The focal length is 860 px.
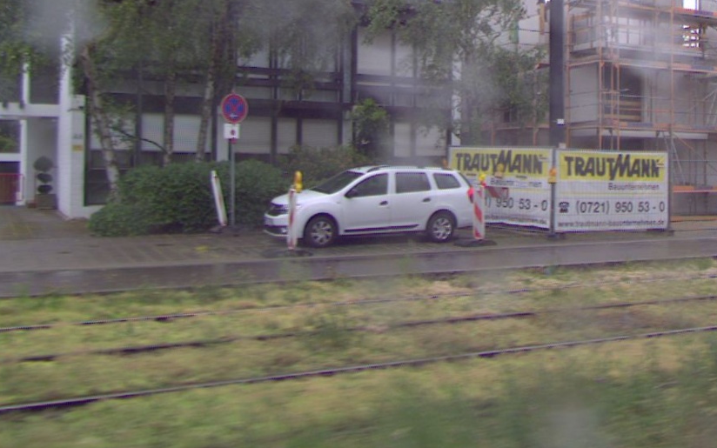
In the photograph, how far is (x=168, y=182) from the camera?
61.9 ft

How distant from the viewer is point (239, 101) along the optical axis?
18670 millimetres

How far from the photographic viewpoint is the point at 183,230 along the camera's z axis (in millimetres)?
18675

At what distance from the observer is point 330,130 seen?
25772mm

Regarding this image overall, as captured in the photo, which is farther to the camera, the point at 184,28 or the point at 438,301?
the point at 184,28

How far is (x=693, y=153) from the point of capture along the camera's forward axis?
3176 centimetres

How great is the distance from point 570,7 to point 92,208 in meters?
17.6

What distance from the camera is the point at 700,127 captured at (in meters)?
29.6

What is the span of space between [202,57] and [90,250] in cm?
662

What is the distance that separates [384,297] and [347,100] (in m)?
15.8

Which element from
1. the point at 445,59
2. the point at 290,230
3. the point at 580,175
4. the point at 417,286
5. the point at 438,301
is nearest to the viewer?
the point at 438,301

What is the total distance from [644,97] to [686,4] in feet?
11.8

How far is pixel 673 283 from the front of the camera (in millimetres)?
10820

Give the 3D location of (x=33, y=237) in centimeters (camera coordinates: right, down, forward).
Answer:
(-618, 22, 1741)

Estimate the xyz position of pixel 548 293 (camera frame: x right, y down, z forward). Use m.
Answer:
(2.30, 0.81, 10.24)

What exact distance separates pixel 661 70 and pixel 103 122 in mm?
20701

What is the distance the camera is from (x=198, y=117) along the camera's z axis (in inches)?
796

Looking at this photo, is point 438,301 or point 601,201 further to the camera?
point 601,201

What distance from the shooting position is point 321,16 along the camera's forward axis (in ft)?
62.4

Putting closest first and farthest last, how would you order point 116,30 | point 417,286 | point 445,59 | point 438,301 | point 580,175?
point 438,301 → point 417,286 → point 116,30 → point 580,175 → point 445,59

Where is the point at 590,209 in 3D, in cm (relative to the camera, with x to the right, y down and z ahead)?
(527, -31, 1902)

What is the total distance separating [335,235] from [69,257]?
5257mm

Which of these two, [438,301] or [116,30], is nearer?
[438,301]
